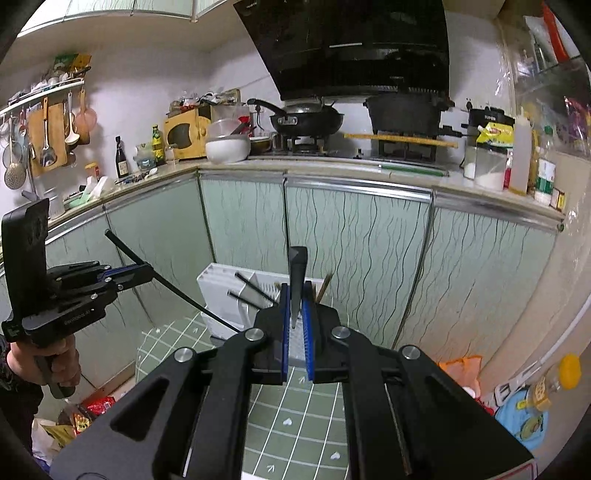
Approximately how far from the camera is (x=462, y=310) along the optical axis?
529 millimetres

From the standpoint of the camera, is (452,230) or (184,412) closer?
(184,412)

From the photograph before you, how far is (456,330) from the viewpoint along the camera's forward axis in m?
0.561

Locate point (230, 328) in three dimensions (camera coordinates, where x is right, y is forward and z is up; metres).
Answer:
(-0.122, 0.404, -0.180)

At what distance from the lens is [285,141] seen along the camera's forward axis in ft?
3.294

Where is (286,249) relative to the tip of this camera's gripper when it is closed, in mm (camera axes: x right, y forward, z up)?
(-25, 694, -12)

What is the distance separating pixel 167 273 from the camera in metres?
0.876

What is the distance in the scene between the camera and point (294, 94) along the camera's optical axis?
1074 millimetres

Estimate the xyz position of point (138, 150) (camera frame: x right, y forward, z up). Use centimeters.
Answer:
(-92.0, 105.5, 50.9)

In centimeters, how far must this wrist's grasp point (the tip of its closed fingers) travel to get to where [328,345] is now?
5.3

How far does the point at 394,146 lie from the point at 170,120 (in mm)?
1256

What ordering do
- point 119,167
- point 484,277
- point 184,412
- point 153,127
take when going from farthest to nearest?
1. point 153,127
2. point 119,167
3. point 484,277
4. point 184,412

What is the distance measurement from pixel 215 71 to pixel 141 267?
1.725m

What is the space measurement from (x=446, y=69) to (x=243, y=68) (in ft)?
4.002

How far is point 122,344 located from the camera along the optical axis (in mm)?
678

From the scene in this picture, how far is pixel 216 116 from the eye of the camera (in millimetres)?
1026

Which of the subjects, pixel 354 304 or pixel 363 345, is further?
pixel 354 304

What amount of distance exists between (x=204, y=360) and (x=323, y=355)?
0.044m

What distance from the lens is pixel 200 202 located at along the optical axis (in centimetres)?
97.2

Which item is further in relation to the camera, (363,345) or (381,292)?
(381,292)

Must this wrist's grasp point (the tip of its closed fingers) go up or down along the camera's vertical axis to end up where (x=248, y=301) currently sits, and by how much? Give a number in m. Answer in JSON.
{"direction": "down", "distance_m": 0.062}

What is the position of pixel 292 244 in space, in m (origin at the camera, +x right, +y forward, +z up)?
(-0.002, 0.800, -0.029)

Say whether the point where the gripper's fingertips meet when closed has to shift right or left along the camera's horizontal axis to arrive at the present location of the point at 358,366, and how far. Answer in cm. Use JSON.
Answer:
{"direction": "right", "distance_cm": 2.0}

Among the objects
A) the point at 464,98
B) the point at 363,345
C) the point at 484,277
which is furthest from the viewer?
the point at 464,98

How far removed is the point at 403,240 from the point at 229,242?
71.6 cm

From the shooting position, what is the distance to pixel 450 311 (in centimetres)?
55.5

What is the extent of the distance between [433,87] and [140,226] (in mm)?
1345
